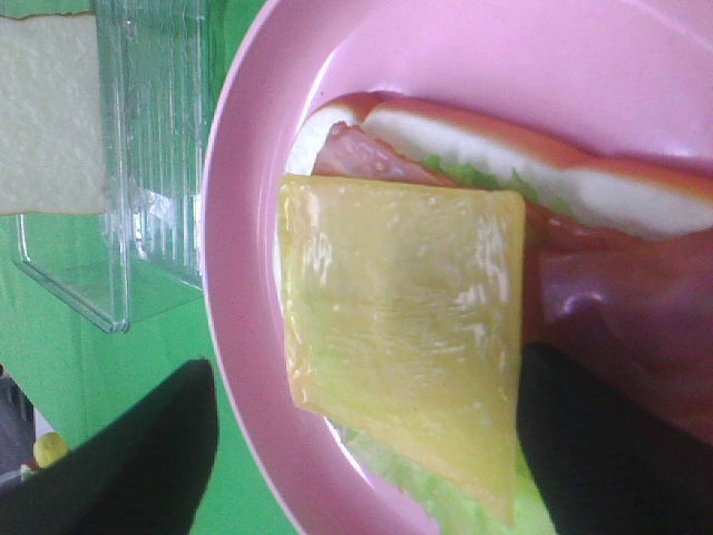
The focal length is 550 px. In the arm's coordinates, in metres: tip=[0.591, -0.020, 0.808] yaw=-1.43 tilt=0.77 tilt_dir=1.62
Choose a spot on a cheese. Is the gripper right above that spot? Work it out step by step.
Cheese: at (401, 323)
Where the gripper would land: (425, 351)
Offset right in the image ≈ -0.007 m
Offset up in the image ≈ 0.005 m
Image right, in the arm's axes = (cos(yaw), sin(yaw)) = (cos(-1.43), sin(-1.43)) = (0.140, -0.990)
Image up, in the arm's axes = (-sin(yaw), cos(yaw)) = (0.990, 0.140)
Move = offset right × image right + offset up × image up = -0.007 × (0.140, -0.990) + 0.005 × (0.990, 0.140) = (0.004, 0.008) m
Target = tip + move = (0.591, -0.020) + (0.004, 0.008) = (0.595, -0.012) m
Length of the move = √(0.004² + 0.008²) = 0.009 m
Lined up (within 0.02 m)? 0.009 < 0.02, so yes
